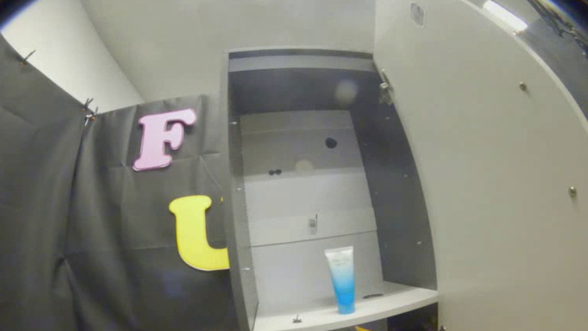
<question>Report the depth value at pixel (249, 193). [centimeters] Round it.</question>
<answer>73 centimeters.</answer>
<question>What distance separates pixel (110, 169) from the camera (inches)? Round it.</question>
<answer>Roughly 37 inches.</answer>
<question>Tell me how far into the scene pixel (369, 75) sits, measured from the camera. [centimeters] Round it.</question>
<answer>Approximately 64 centimeters.</answer>
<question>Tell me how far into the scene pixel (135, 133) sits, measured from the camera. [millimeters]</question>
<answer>1076 millimeters.</answer>
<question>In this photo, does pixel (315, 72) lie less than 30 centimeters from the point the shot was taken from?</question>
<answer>No.</answer>
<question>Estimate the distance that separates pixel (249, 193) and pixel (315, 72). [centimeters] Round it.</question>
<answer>That's roughly 43 centimeters.</answer>
